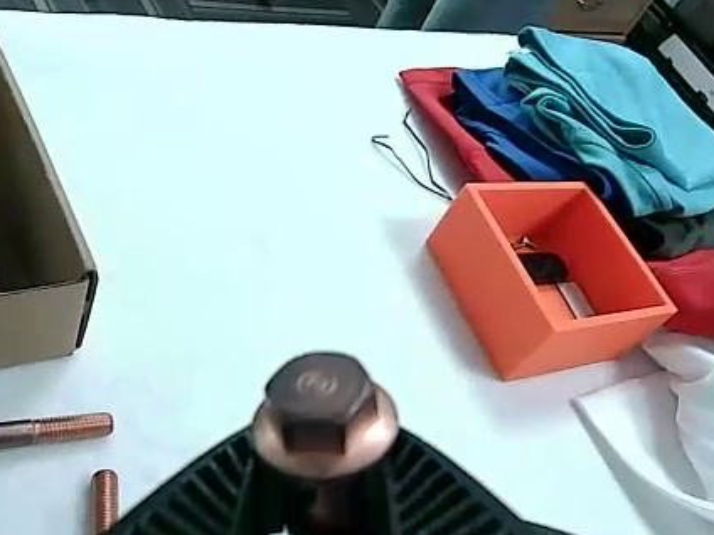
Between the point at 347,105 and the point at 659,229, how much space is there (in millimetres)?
217

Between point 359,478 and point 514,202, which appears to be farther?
point 514,202

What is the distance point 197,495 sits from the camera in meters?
0.105

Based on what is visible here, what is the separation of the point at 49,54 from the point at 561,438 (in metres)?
0.348

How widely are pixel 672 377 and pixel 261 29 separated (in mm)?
347

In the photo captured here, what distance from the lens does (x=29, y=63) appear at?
0.417 metres

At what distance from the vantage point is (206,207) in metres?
0.403

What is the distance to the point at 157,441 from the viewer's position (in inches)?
12.12

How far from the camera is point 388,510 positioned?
0.334 ft

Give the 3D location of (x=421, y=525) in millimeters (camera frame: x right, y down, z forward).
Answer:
(8, 33, 97)

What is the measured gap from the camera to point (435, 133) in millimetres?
529

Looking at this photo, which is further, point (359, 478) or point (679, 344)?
point (679, 344)

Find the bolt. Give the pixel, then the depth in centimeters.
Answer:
(325, 404), 11.1 centimeters

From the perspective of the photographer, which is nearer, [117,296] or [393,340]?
[117,296]

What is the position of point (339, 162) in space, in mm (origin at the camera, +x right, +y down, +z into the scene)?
(-11, -65, 471)

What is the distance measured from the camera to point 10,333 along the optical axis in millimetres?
286

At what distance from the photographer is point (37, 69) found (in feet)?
1.369

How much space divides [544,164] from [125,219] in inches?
10.46
